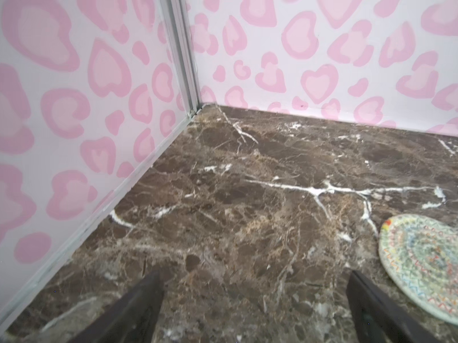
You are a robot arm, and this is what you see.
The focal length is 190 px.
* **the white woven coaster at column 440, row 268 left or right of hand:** Right
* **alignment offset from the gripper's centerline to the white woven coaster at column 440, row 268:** 19.1 centimetres to the right, then 8.1 centimetres down
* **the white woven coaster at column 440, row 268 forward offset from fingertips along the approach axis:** 6.8 centimetres
